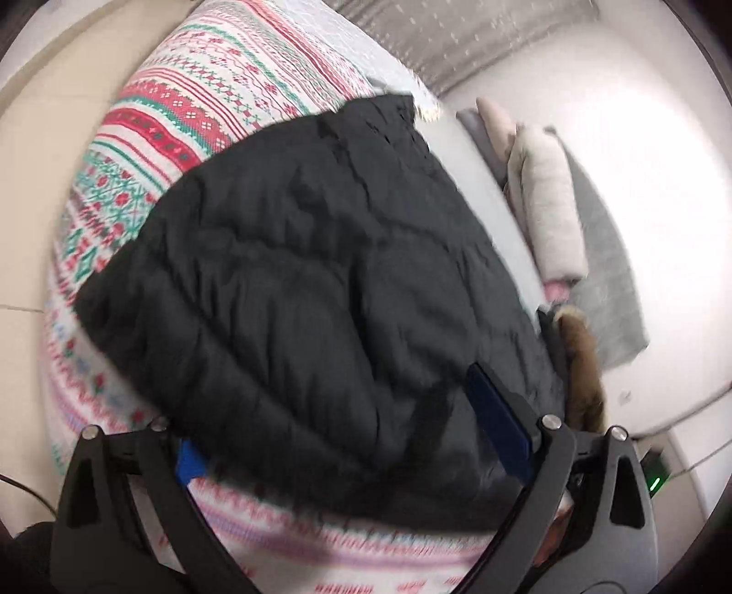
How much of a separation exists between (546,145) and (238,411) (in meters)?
1.756

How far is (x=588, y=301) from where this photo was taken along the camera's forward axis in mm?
1411

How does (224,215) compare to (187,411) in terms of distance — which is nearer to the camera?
(187,411)

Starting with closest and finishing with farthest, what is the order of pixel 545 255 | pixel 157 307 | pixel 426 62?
pixel 157 307
pixel 545 255
pixel 426 62

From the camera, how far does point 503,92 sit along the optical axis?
1812 mm

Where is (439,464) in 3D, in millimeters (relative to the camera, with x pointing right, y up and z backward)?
(31, -65, -90)

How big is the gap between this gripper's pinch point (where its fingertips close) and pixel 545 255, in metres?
1.461

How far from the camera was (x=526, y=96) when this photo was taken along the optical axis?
5.557 feet

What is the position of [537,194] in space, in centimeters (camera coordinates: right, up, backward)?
(93.7, 51.8, -119.3)

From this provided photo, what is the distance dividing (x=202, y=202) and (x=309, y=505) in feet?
0.407

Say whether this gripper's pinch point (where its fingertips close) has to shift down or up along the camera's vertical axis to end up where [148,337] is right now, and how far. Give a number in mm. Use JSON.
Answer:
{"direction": "up", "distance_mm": 22}

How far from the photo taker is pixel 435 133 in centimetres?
60.0

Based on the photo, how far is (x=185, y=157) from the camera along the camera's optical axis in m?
0.103

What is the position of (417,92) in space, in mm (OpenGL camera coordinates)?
(198, 663, -741)

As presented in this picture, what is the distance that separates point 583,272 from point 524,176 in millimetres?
648

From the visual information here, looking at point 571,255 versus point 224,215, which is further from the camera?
point 571,255

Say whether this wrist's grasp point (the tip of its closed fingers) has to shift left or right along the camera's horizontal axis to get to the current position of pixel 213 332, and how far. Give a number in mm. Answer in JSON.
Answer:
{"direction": "left", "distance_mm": 42}

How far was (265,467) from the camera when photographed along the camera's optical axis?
7.3 centimetres

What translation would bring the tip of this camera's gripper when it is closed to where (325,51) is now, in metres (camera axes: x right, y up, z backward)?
(-0.048, 0.399, -0.175)

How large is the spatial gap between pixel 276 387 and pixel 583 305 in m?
2.029

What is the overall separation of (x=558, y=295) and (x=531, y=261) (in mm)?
349

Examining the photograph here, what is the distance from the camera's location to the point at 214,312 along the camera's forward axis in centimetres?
7.5

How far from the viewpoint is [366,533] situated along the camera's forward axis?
103 millimetres

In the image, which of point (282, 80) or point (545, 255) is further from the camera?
point (545, 255)

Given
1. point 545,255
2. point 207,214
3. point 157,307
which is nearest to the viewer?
point 157,307

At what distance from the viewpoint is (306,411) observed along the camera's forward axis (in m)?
0.080

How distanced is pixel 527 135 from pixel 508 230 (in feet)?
2.474
